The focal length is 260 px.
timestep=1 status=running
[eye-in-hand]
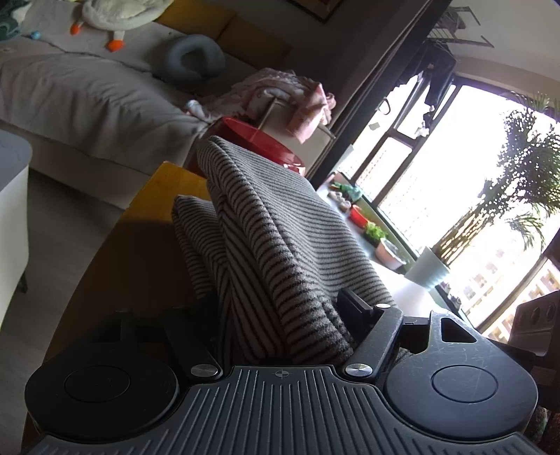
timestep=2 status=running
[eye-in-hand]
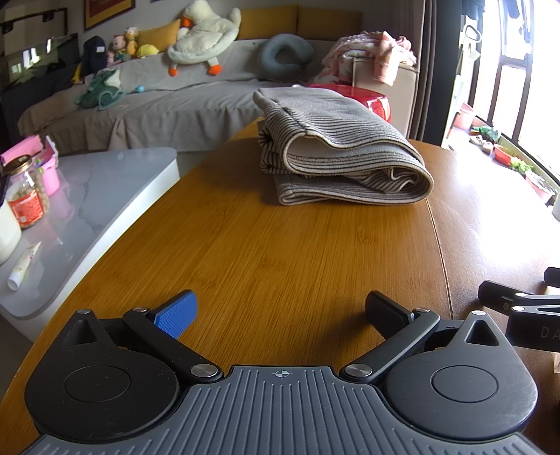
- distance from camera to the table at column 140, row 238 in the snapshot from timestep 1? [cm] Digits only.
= 17
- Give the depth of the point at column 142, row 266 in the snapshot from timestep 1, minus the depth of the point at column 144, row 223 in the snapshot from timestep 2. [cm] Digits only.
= -6
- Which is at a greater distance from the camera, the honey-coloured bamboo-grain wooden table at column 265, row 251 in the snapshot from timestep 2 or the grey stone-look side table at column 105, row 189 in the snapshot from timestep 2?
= grey stone-look side table
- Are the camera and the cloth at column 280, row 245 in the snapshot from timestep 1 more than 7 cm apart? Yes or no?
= yes
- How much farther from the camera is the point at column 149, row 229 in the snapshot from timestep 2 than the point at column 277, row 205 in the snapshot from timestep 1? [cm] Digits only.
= 7
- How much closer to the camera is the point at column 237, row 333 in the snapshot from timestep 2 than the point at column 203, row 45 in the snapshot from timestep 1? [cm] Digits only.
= 83
